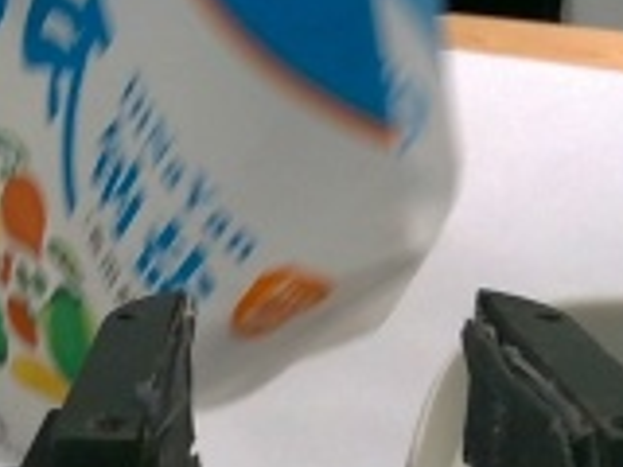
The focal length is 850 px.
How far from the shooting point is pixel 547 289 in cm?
32.3

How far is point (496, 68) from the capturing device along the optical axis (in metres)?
0.507

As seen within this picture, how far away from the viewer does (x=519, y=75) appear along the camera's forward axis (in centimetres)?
49.4

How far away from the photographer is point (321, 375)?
304mm

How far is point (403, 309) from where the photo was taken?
0.330 m

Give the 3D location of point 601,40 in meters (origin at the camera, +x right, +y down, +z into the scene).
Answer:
(0.185, -0.122, 0.568)

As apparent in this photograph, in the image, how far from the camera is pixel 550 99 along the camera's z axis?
46.1 centimetres

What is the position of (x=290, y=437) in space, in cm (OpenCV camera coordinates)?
(-0.7, 6.9, 28.0)

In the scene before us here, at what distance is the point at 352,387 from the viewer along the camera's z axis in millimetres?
297

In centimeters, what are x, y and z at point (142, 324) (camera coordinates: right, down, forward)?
(-1.9, 1.0, 9.1)

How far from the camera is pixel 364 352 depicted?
0.311m

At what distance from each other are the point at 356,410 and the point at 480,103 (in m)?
0.241

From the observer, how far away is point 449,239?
36.4 centimetres
